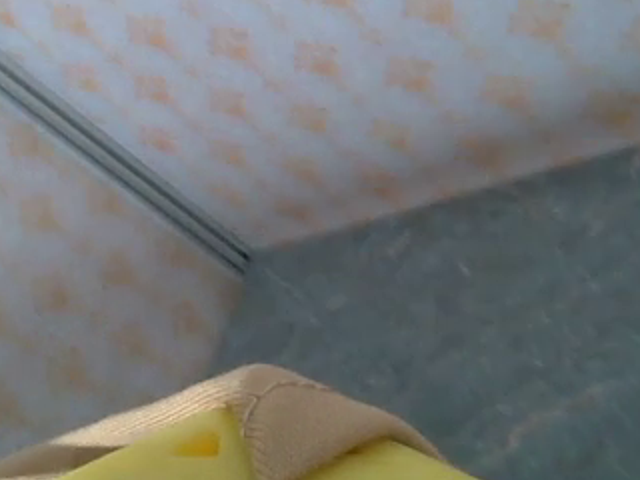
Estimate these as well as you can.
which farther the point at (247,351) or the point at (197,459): point at (247,351)
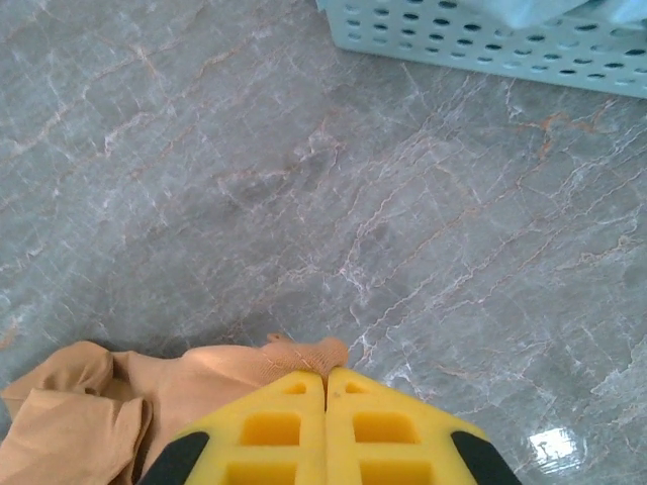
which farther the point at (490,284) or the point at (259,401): point at (490,284)
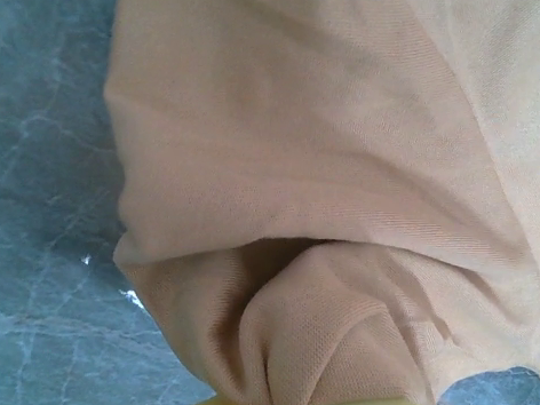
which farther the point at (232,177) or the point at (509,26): point at (509,26)
